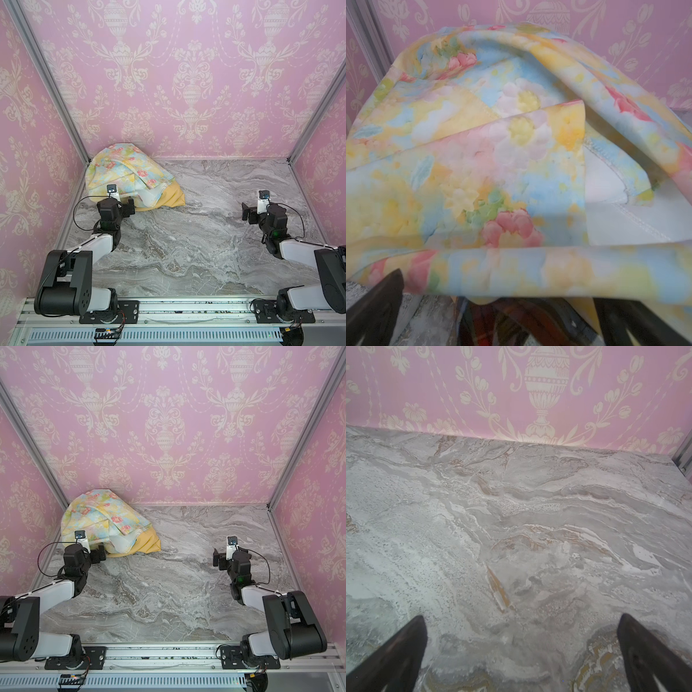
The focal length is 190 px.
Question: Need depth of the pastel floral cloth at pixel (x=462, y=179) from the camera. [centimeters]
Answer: 14.8

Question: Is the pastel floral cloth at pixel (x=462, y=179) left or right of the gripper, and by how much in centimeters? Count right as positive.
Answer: -2.5

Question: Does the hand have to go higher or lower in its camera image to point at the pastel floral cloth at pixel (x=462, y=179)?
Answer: up

